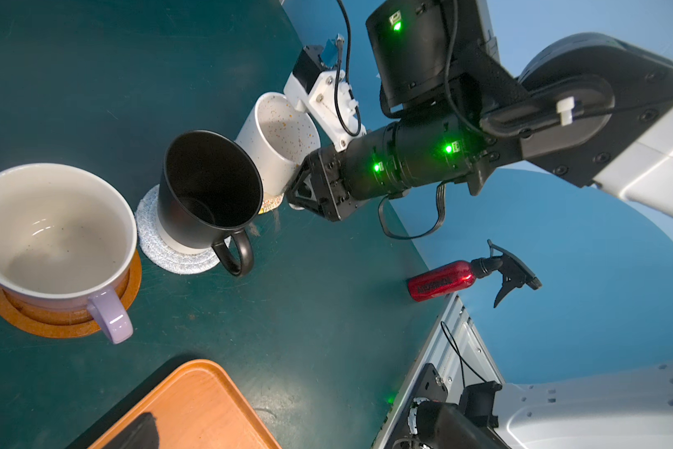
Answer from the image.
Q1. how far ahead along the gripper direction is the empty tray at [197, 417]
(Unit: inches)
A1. 5 inches from the fingertips.

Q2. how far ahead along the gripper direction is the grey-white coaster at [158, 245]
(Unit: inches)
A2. 8 inches from the fingertips.

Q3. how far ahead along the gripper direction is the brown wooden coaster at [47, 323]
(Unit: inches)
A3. 5 inches from the fingertips.

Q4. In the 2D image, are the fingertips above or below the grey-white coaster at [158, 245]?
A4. The fingertips appear below the grey-white coaster at [158, 245] in the 2D image.

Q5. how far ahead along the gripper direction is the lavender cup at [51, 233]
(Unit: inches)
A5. 6 inches from the fingertips.

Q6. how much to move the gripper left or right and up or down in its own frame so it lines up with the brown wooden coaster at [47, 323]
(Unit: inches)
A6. In the tool frame, pointing the fingers straight at the brown wooden coaster at [47, 323] calls for a shift of 8 inches to the left and 2 inches down.

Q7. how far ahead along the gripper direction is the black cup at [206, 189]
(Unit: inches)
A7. 10 inches from the fingertips.

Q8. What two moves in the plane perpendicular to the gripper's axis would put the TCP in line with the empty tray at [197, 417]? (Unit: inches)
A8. The in-plane displacement from the gripper axis to the empty tray at [197, 417] amounts to 4 inches to the left and 6 inches down.

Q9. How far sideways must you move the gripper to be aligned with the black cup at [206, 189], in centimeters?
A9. Roughly 10 centimeters to the left for the black cup at [206, 189].

